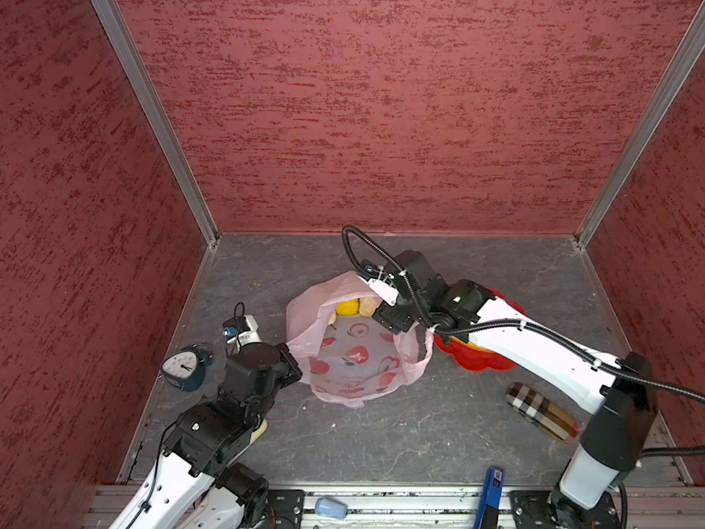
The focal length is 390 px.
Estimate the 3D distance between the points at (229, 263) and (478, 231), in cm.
78.7
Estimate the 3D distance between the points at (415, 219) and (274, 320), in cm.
52.5
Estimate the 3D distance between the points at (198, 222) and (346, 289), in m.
0.611
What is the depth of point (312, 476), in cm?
79.6
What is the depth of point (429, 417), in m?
0.876
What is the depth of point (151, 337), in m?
0.958
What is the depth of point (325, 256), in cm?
118.8
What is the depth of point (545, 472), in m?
0.805
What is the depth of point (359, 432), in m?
0.856
